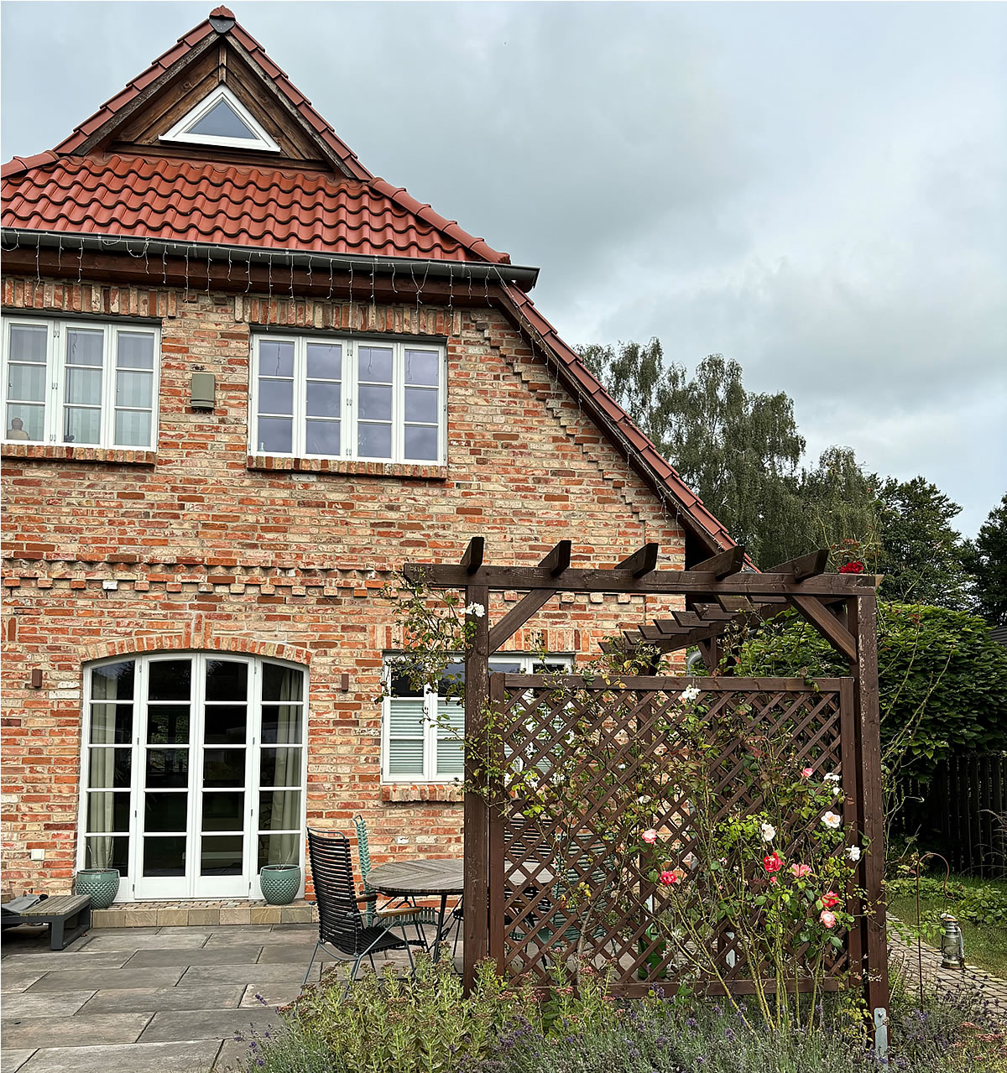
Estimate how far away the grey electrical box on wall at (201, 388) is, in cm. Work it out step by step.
Opposite edges: (203, 371), (202, 409)
True span ≈ 31.8 cm
Span in pixels = √((203 − 202)² + (409 − 371)²) = 38 px
Focal length ≈ 1040 px
Distance from the camera = focal length × true span ÷ span in pixels = 1040 × 31.8 ÷ 38 = 870.3 cm
